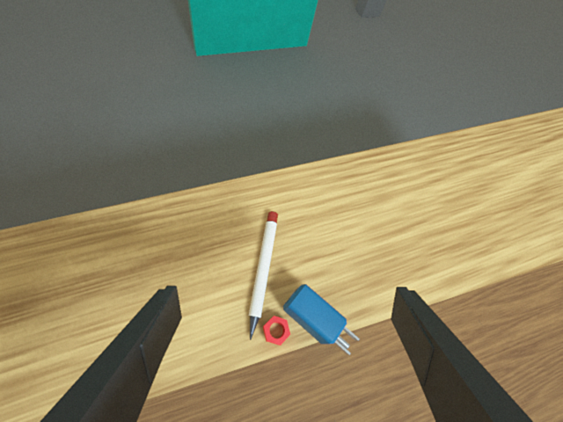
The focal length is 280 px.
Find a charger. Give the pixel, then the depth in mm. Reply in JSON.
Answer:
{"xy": [318, 317], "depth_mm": 214}

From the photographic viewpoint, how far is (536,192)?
345 mm

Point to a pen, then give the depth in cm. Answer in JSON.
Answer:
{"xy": [262, 272], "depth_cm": 24.2}

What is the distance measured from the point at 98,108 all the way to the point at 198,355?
140.3 centimetres

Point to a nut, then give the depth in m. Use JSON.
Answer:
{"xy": [284, 327], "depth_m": 0.225}

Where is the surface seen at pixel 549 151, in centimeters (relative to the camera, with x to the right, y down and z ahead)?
(35.9, -8.0, 38.0)

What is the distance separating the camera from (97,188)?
110.0 centimetres

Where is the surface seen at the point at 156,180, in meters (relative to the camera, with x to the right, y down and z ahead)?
(-0.510, -0.123, 1.153)

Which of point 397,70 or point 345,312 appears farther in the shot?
point 397,70

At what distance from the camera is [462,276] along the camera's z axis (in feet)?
0.920

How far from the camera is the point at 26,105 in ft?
3.972

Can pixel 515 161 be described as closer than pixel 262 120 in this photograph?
Yes

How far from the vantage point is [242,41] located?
150.4cm

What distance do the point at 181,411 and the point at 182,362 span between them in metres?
0.031

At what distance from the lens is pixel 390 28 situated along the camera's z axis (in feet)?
6.177

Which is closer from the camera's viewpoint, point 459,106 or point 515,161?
point 515,161

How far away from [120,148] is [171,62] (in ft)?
1.859

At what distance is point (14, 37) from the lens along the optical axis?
1.359 meters

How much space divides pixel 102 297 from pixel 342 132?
53.58 inches

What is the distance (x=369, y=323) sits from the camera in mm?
247
